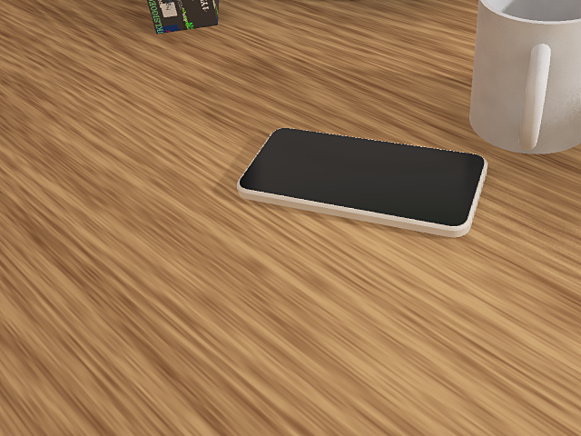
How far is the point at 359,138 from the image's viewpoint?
0.414 m

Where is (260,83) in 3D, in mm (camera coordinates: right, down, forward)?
(-24, -105, 496)

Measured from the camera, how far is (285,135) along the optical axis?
42.6 centimetres

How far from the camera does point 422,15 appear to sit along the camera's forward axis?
1.785 ft

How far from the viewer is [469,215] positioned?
0.350 metres

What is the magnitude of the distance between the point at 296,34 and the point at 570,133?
25.5 centimetres

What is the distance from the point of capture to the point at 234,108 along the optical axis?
1.555 feet

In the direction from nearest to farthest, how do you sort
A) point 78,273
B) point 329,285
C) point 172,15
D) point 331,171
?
1. point 329,285
2. point 78,273
3. point 331,171
4. point 172,15

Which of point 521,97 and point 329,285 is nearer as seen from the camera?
point 329,285

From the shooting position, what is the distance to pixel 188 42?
56.2 centimetres

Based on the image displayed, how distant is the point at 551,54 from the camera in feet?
1.140

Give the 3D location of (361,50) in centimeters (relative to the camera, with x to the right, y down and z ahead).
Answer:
(5.7, -13.5, 51.4)

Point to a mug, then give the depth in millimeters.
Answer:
[509, 71], 365 millimeters

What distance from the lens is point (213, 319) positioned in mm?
329

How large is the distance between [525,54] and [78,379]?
0.291 m

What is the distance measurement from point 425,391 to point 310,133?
199 mm

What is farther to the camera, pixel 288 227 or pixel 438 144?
pixel 438 144

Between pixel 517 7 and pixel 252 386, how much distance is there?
288 mm
